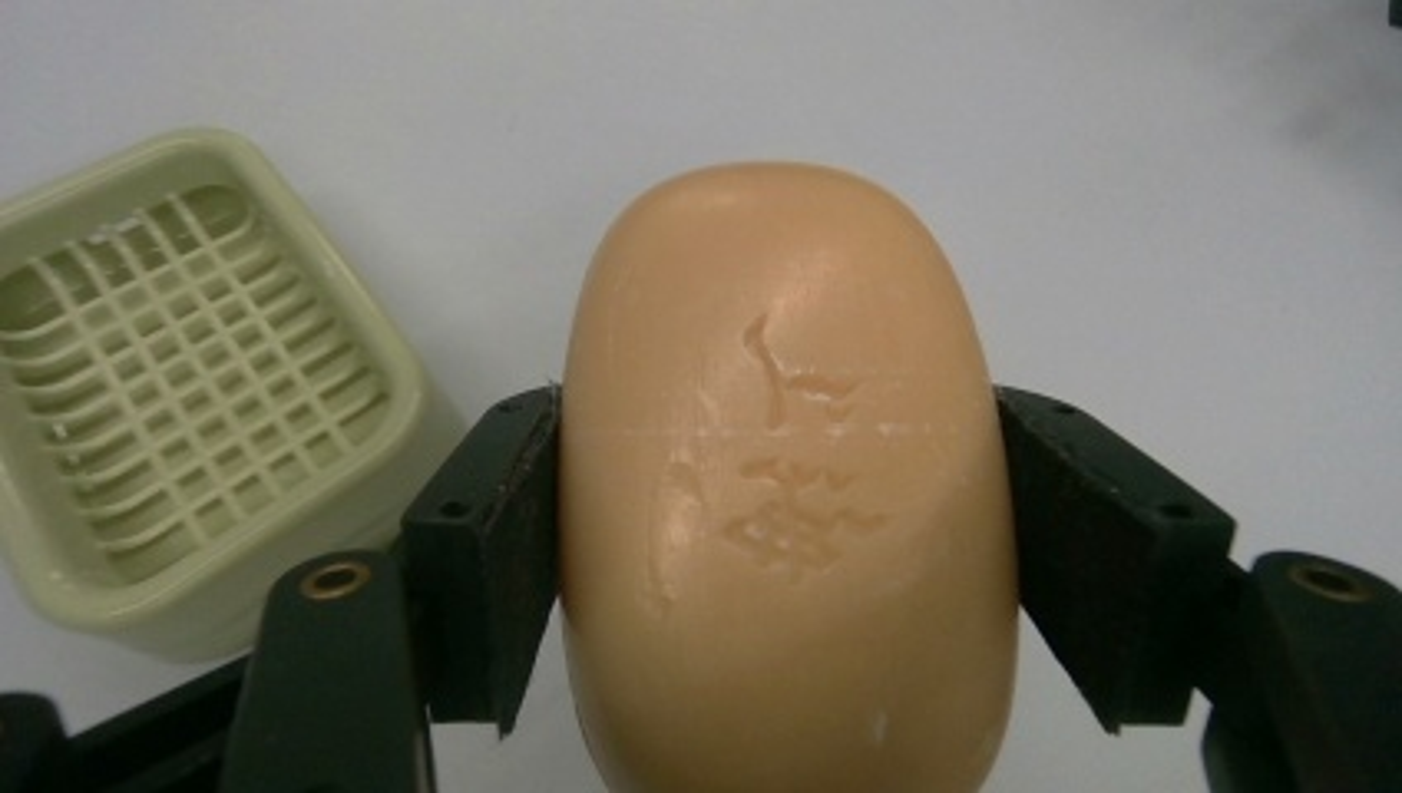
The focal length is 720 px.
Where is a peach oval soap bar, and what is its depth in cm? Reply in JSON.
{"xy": [791, 576], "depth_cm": 7.3}
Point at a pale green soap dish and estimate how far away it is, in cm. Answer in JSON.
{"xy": [229, 427], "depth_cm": 17.3}
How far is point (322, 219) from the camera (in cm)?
22.1
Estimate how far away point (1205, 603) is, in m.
0.07
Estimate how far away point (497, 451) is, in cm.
8.0
